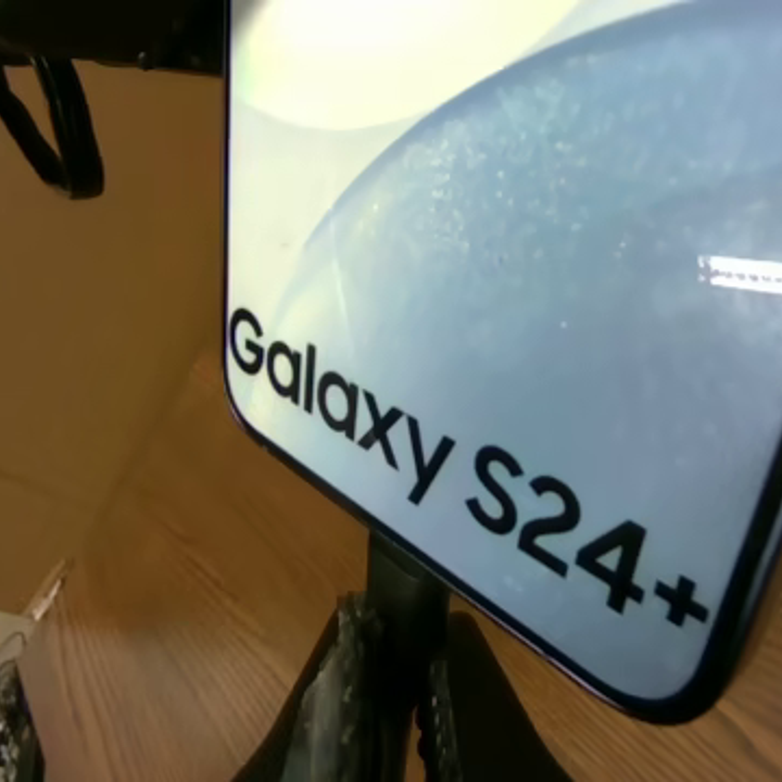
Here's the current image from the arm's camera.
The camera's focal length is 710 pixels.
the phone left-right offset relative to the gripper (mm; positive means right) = 12
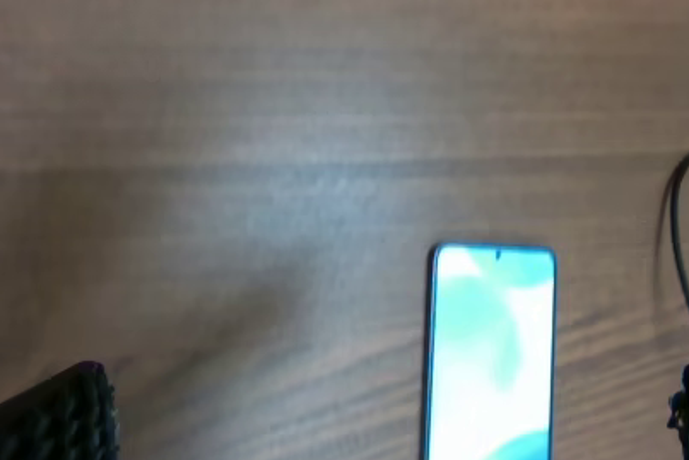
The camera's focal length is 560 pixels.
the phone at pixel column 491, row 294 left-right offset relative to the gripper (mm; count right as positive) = 61
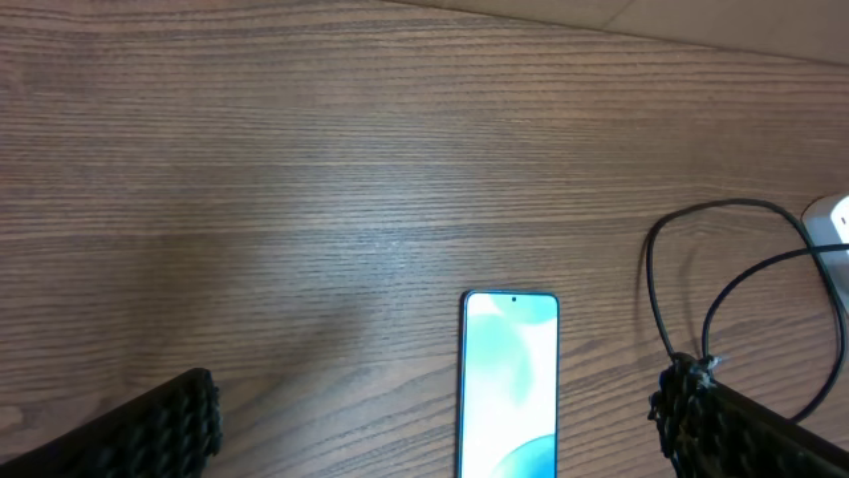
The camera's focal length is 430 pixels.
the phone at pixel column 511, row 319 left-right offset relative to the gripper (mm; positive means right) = 61
